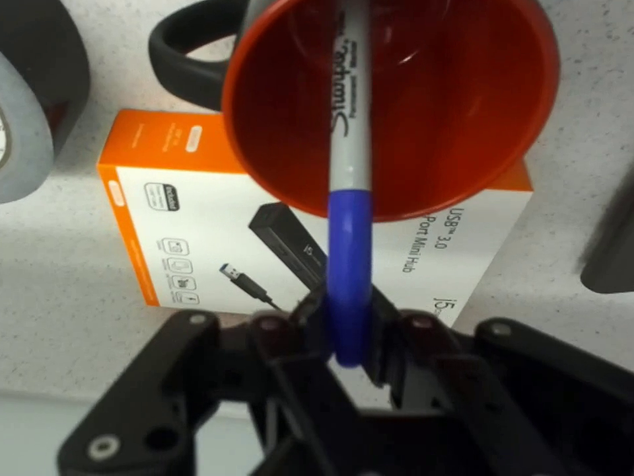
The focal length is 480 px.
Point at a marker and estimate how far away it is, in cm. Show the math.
Pixel: (349, 244)
Opposite edges: (329, 183), (370, 183)
Size in the image = 370 - 329 = 41 px
Real size ≈ 1.3 cm
Depth = focal length × real size / size in the image = 480 × 1.3 / 41 = 15.2 cm
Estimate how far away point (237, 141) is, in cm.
14.7
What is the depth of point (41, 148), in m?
0.210
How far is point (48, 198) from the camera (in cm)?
31.5
